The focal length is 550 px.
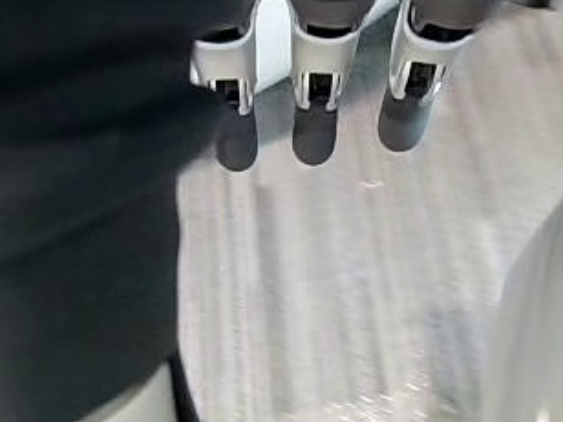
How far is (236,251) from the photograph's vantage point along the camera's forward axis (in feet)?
2.675

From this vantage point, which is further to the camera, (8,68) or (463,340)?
(463,340)

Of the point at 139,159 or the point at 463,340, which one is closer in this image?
the point at 139,159

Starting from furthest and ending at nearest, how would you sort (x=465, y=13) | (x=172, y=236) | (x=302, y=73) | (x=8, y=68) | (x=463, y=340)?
(x=463, y=340) > (x=302, y=73) > (x=465, y=13) > (x=172, y=236) > (x=8, y=68)

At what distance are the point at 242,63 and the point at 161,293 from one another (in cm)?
7.0

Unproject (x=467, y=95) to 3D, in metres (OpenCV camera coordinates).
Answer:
(0.234, -0.146, 0.691)

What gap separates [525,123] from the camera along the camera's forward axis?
0.640 m

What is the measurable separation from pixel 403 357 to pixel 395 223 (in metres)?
0.160

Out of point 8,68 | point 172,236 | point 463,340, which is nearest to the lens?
point 8,68

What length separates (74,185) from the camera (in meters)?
0.055

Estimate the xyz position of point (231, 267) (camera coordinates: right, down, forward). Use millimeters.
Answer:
(-74, 82, 809)

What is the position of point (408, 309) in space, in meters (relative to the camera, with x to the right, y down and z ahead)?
(0.147, 0.114, 0.647)

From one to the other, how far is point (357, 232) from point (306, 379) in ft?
0.632

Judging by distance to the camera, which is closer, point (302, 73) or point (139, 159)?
point (139, 159)

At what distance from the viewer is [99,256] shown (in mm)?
61

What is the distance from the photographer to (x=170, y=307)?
71mm

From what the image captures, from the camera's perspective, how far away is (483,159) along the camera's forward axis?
2.144 feet

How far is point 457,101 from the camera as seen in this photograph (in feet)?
2.284

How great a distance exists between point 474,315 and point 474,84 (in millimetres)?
288

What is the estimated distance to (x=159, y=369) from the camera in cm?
7.2

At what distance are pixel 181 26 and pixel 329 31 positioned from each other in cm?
6.7

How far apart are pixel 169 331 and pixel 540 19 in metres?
0.731

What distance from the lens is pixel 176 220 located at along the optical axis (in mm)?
70
